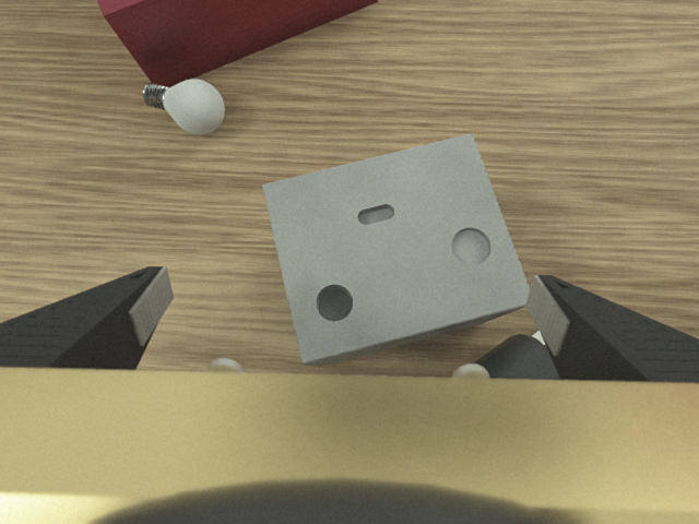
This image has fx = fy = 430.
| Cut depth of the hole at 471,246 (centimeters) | 0.3cm |
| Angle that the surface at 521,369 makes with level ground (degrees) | 8° |
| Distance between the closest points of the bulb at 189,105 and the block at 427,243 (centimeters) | 6.9cm |
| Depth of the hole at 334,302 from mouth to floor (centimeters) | 0.9cm |
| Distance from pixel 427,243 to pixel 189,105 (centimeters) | 14.1cm |
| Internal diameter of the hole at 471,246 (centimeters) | 1.4cm |
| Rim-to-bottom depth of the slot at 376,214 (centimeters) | 0.4cm |
